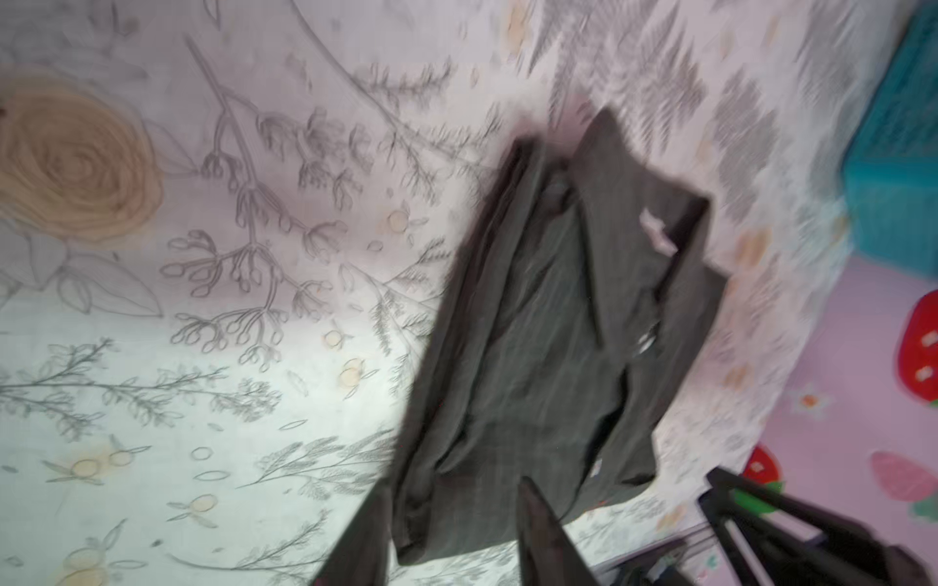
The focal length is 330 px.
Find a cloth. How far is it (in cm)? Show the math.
Position in the image: (574, 320)
Edges: (490, 545), (634, 161)
Size in the image = √((634 - 490)² + (545 - 161)²) = 410 px
Real size ≈ 19.5 cm
Depth = focal length · real size / size in the image = 330 · 19.5 / 410 = 15.7 cm
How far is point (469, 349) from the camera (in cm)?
15.0
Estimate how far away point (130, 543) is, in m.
0.124
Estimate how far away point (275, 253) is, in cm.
12.1
